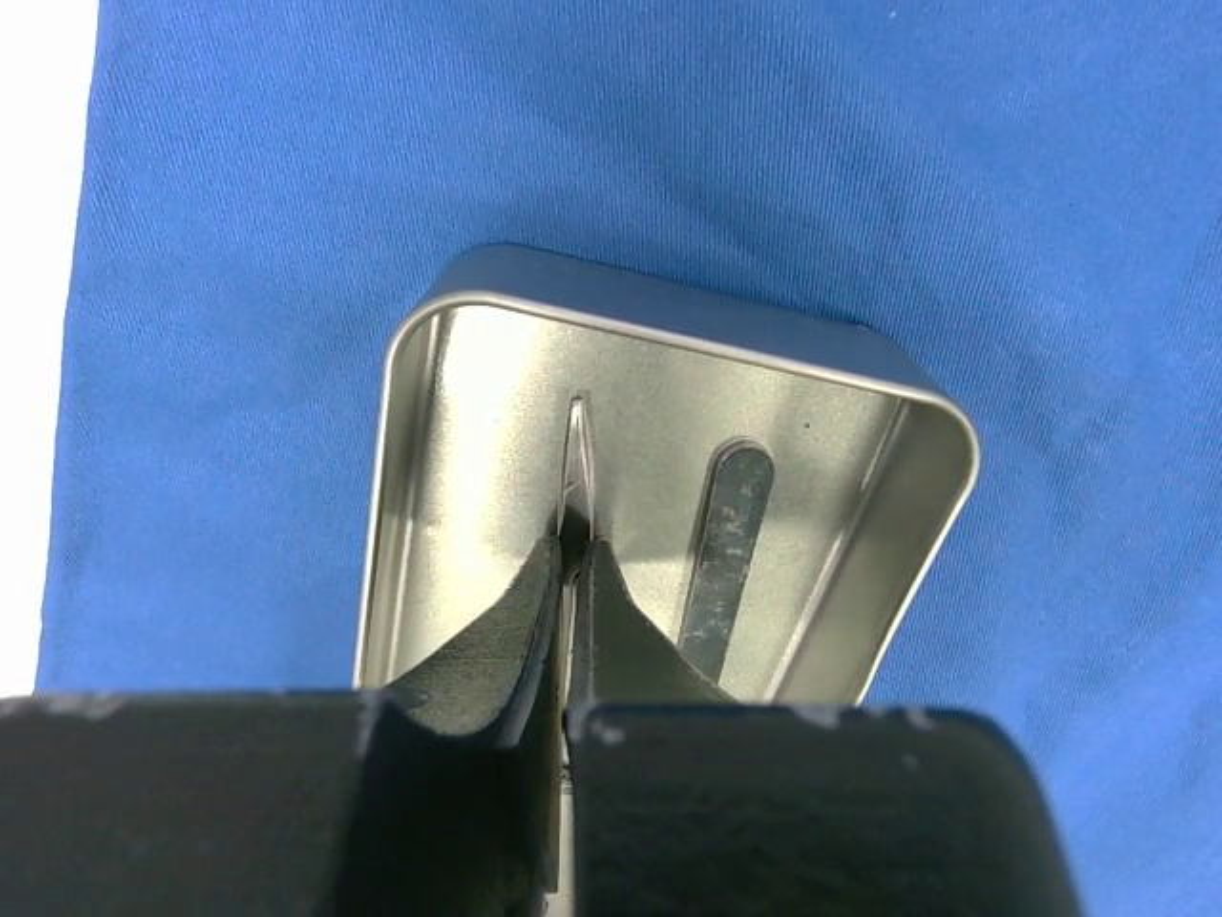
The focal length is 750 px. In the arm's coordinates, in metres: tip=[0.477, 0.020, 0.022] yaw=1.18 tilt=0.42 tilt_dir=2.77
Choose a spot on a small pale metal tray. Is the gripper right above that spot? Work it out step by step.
Small pale metal tray: pixel (783, 472)
Where the gripper would land: (582, 548)
Error right in the image ≈ 0.038 m
Error up in the image ≈ 0.018 m
Image right, in the arm's axes = (cos(yaw), sin(yaw)) = (cos(1.18), sin(1.18)) = (0.381, 0.925)
Image up, in the arm's axes = (-sin(yaw), cos(yaw)) = (-0.925, 0.381)
Move = error right * image right + error up * image up = 0.038 * (0.381, 0.925) + 0.018 * (-0.925, 0.381) = (-0.002, 0.042) m
Target = tip + move = (0.477, 0.020) + (-0.002, 0.042) = (0.475, 0.062) m
Length of the move = sqrt((-0.002)^2 + 0.042^2) = 0.042 m
Lined up (within 0.02 m)? 0.042 >= 0.02, so no
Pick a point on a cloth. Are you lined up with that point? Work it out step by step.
Cloth: pixel (982, 182)
Where the gripper would land: (582, 548)
Error right in the image ≈ 0.064 m
Error up in the image ≈ 0.071 m
Image right, in the arm's axes = (cos(yaw), sin(yaw)) = (cos(1.18), sin(1.18)) = (0.381, 0.925)
Image up, in the arm's axes = (-sin(yaw), cos(yaw)) = (-0.925, 0.381)
Move = error right * image right + error up * image up = 0.064 * (0.381, 0.925) + 0.071 * (-0.925, 0.381) = (-0.041, 0.086) m
Target = tip + move = (0.477, 0.020) + (-0.041, 0.086) = (0.436, 0.106) m
Length of the move = sqrt((-0.041)^2 + 0.086^2) = 0.095 m
Lined up (within 0.02 m)? 0.095 >= 0.02, so no
